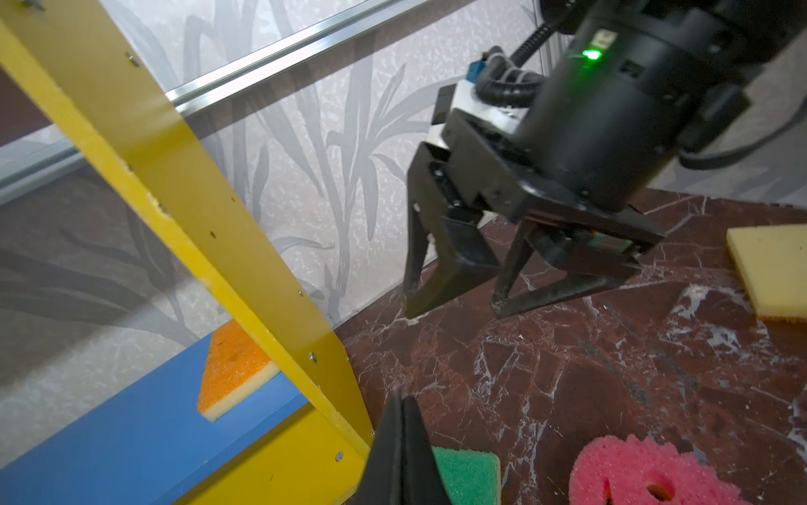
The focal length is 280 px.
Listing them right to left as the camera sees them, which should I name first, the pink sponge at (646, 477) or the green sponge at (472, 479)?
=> The pink sponge
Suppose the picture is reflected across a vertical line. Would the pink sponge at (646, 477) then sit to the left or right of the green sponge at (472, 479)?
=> Left
